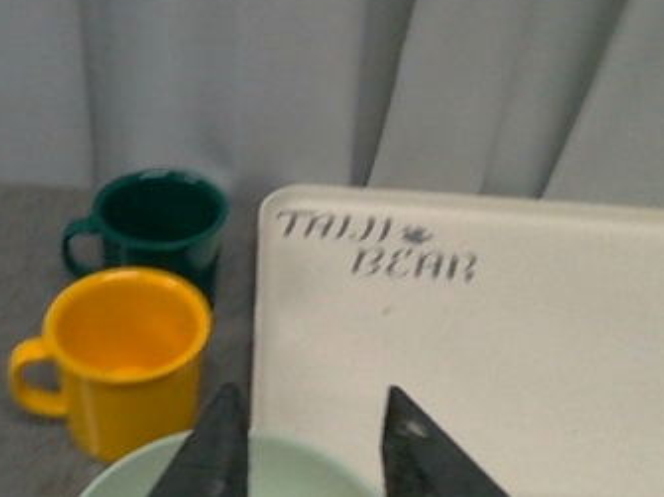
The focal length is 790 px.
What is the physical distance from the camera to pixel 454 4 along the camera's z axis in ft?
1.657

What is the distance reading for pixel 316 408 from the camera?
0.423 metres

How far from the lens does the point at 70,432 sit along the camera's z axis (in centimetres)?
38.6

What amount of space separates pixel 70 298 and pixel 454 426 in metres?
0.212

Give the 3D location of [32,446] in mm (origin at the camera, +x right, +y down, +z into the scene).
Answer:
(-149, 99, 376)

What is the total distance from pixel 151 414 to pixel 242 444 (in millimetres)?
286

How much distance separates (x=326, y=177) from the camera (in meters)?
0.584

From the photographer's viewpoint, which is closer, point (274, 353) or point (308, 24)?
point (274, 353)

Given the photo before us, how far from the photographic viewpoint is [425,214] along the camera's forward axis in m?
0.594

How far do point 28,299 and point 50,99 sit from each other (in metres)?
0.152

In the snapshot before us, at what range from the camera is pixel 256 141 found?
0.567 meters

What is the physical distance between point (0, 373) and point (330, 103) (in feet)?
0.914

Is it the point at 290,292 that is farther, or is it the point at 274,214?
the point at 274,214

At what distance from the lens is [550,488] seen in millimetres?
406

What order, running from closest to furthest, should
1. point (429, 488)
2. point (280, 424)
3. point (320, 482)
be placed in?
point (429, 488) → point (320, 482) → point (280, 424)

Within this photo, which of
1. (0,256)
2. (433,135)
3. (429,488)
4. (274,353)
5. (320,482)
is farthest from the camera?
(433,135)

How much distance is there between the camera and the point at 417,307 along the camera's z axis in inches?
19.95

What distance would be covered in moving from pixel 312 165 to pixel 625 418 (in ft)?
0.866

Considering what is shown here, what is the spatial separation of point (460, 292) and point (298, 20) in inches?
8.01

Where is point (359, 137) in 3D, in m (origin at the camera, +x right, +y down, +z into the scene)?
(0.018, -0.079, 0.577)

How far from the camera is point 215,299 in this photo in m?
0.490

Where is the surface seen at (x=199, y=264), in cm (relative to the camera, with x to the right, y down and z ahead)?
(-7.4, 0.9, 43.4)

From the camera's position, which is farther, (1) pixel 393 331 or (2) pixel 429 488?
(1) pixel 393 331
